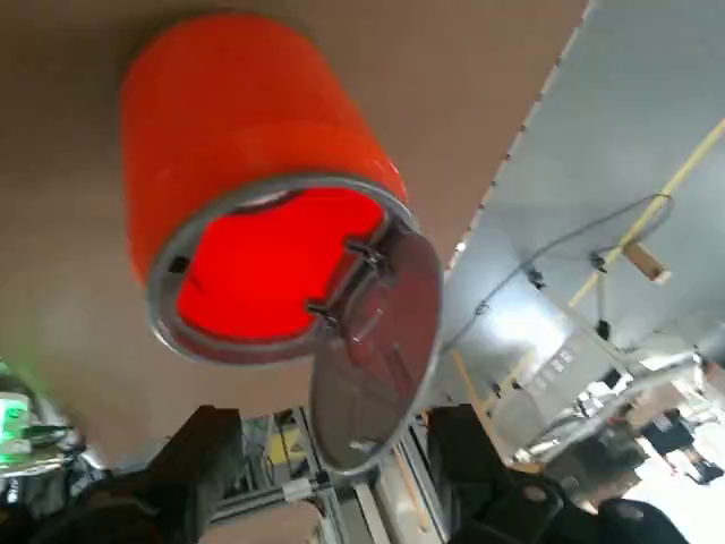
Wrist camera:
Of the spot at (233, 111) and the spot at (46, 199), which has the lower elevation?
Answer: The spot at (46, 199)
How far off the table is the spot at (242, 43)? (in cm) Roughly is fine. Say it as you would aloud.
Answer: Six centimetres
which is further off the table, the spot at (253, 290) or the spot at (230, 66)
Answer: The spot at (253, 290)
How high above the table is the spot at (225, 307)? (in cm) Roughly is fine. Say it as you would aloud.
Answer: Sixteen centimetres
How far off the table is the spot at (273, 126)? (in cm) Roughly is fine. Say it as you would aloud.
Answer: Sixteen centimetres
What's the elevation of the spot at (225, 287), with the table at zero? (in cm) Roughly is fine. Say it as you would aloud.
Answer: Fourteen centimetres
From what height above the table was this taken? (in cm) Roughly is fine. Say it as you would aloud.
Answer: Thirty-seven centimetres
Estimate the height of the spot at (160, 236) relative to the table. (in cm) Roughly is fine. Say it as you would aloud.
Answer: Nineteen centimetres
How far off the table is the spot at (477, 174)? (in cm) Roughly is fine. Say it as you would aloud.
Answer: Zero centimetres
